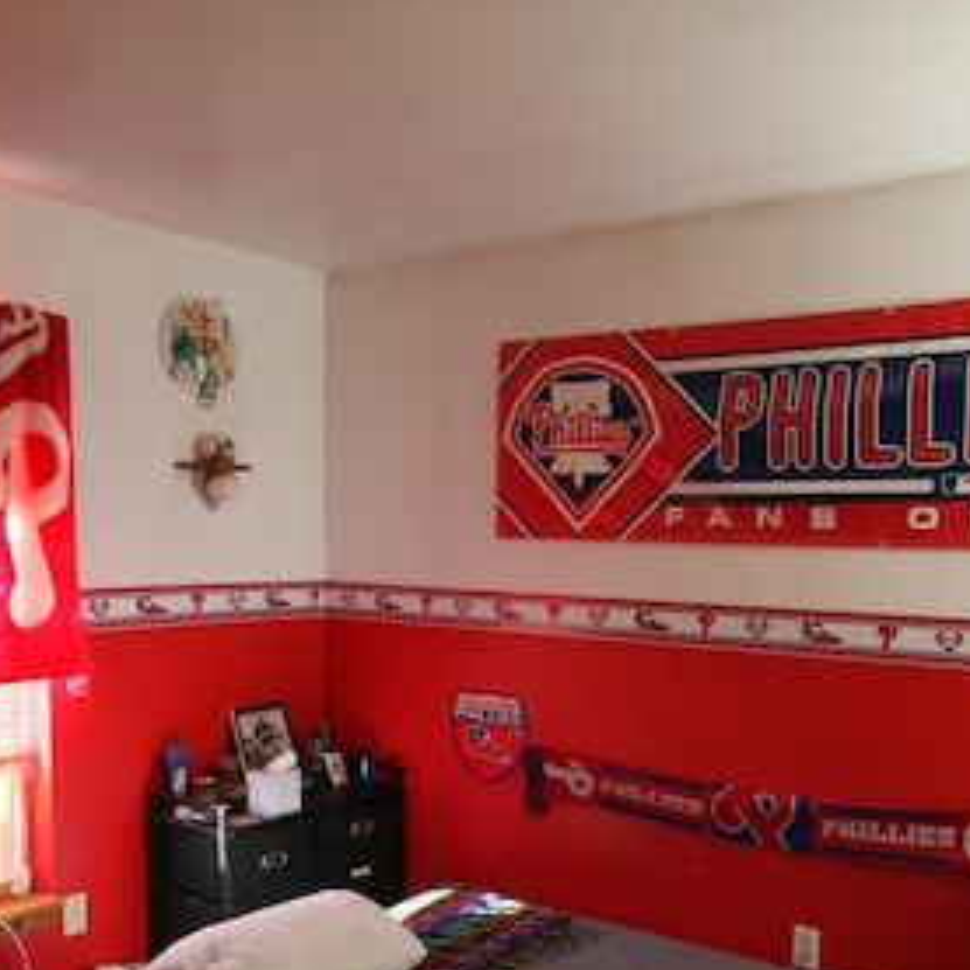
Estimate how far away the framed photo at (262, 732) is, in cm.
394.8
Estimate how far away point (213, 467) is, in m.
3.762
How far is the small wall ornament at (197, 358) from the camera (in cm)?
372.7
